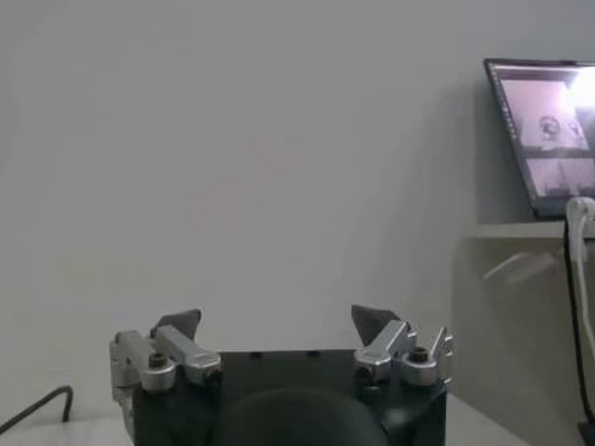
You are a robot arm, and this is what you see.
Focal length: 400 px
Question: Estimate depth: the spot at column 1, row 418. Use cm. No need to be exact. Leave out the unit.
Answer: 46

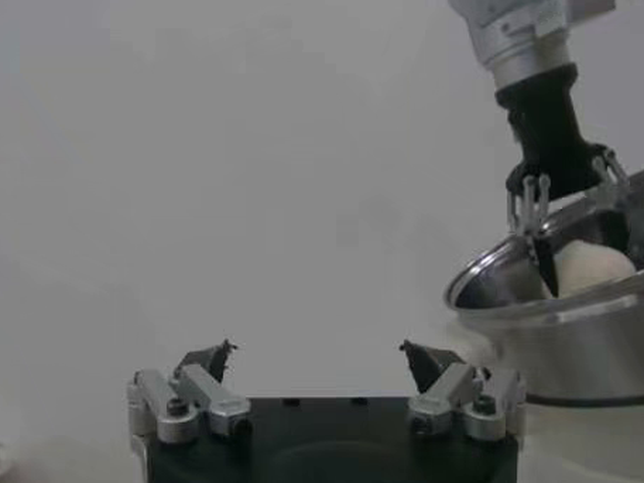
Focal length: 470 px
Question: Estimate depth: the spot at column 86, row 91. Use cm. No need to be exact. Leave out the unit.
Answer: 57

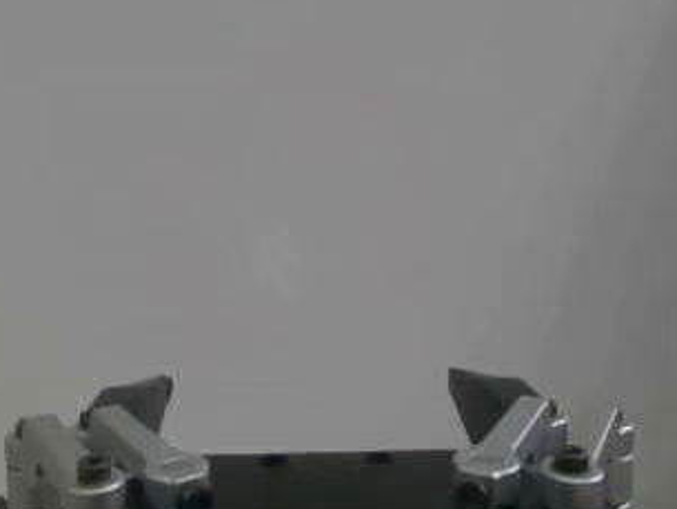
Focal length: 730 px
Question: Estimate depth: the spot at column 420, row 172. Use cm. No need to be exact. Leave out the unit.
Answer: 55

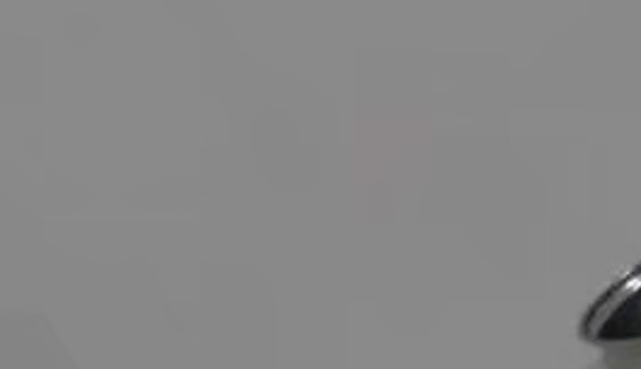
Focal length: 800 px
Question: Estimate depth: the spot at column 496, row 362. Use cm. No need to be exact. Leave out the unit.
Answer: 60

